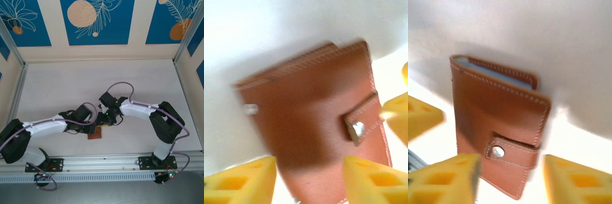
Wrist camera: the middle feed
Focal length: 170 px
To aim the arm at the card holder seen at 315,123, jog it four millimetres right and eleven millimetres up.
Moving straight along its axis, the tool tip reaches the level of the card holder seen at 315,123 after twenty-five millimetres.
